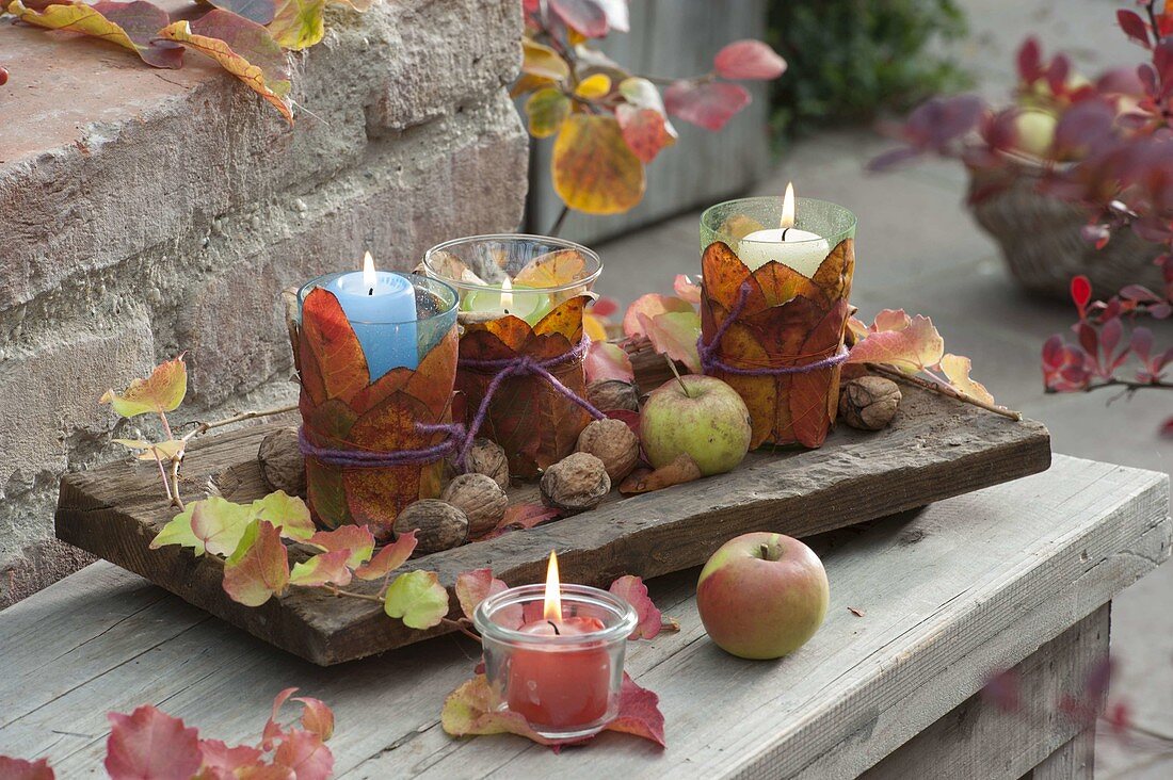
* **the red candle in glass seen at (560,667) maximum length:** 7.8 cm
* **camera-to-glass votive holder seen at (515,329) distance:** 110.8 cm
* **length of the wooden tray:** 51.1 cm
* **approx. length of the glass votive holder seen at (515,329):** 13.1 cm
